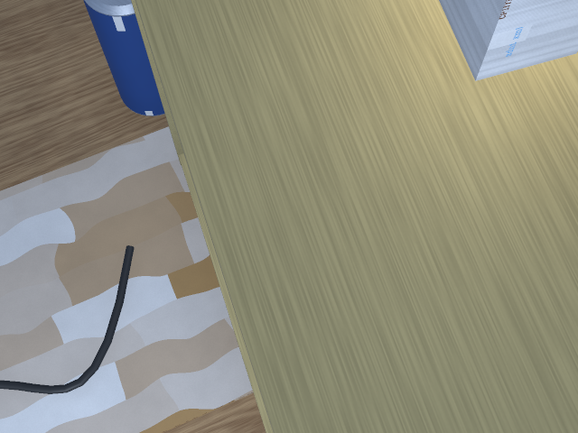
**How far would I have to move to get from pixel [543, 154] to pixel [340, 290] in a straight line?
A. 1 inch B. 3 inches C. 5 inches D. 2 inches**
B

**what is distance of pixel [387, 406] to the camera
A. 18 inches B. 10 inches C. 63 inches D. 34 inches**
B

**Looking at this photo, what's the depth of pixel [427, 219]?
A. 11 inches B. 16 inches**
A

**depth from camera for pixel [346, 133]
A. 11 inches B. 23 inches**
A

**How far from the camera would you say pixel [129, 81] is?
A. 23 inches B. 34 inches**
A

